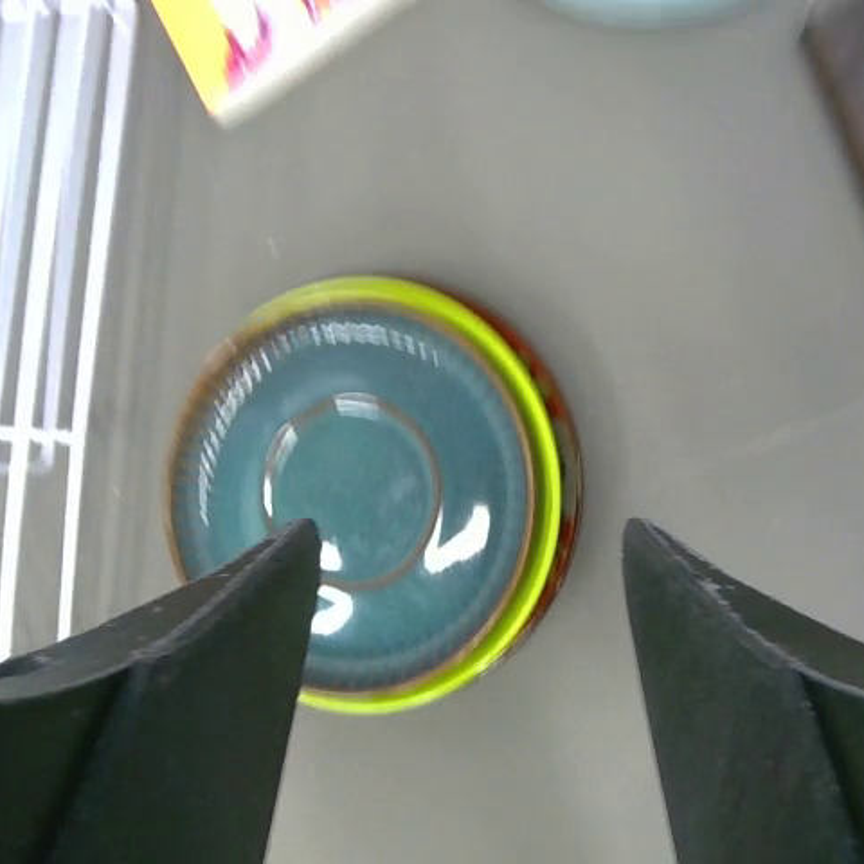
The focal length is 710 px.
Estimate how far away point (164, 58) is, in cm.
31.2
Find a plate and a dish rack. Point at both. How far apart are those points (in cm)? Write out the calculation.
Plate: at (357, 418), depth ≈ 25.3 cm
Dish rack: at (17, 80), depth ≈ 32.8 cm
Offset across the image ≈ 23.8 cm
Depth offset = 32.8 - 25.3 = 7.5 cm
Straight-line distance = √(offset across the image² + depth offset²) = √(23.8² + 7.5²) = 25.0 cm
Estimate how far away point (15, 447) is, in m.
0.32
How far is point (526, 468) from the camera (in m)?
0.23
